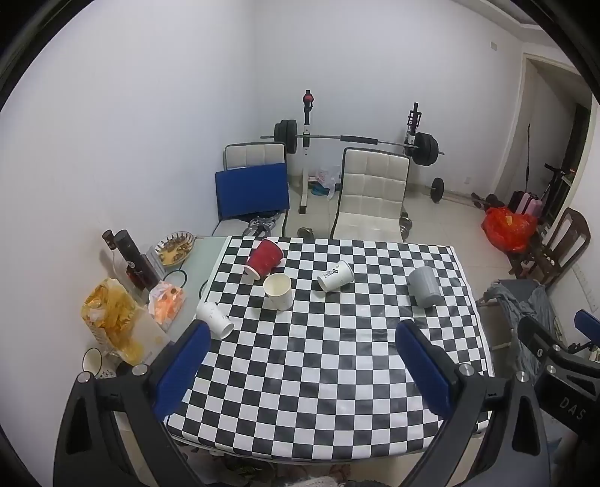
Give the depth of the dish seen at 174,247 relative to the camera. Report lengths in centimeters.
Close to 87.1 cm.
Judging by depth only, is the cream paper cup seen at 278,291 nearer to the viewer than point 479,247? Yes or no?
yes
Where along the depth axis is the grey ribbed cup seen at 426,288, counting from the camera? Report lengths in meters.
The camera is 0.642 m from the grey ribbed cup seen at 426,288.
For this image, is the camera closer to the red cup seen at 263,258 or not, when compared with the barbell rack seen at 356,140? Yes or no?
yes
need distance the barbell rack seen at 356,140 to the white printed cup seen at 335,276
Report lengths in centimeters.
They're about 210.8 cm apart.
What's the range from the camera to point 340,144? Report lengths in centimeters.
It's about 256.6 cm away.
